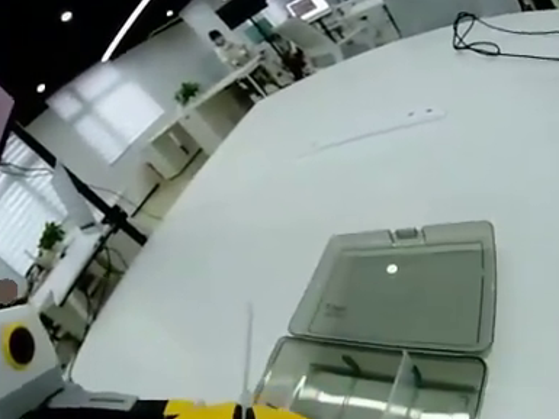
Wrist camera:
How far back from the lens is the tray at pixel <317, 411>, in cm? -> 20.3 centimeters
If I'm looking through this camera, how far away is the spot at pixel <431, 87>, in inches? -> 19.3 inches
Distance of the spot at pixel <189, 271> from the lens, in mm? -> 503 millimeters
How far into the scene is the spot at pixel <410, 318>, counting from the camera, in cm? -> 19.8 centimeters
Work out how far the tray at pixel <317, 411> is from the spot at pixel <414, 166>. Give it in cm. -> 30.2 centimeters
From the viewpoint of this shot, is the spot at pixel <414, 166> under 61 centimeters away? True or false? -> True
